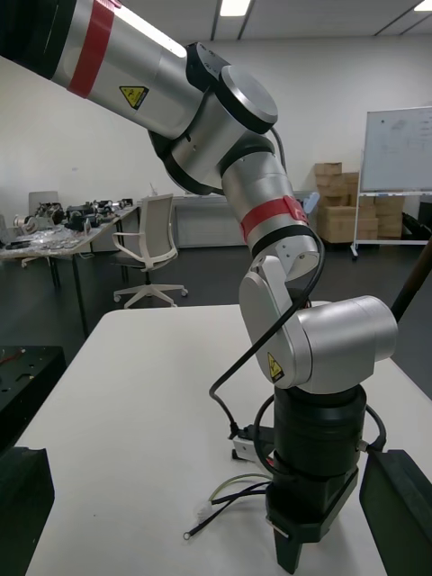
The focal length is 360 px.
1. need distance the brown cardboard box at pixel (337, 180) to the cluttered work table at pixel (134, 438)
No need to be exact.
486cm.
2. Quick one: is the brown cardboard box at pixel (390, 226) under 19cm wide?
No.
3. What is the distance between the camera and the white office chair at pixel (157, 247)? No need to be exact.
308cm.
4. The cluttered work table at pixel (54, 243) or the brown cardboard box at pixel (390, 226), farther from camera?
The brown cardboard box.
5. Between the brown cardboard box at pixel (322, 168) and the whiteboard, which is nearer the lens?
The whiteboard.
